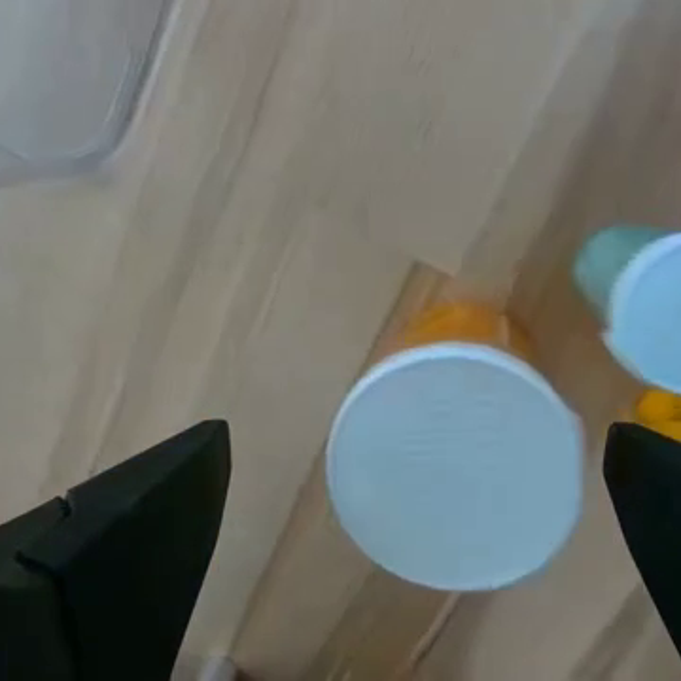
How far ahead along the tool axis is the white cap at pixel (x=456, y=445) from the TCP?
Around 2.5 cm to go.
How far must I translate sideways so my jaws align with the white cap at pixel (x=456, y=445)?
Around 0.8 cm to the right.
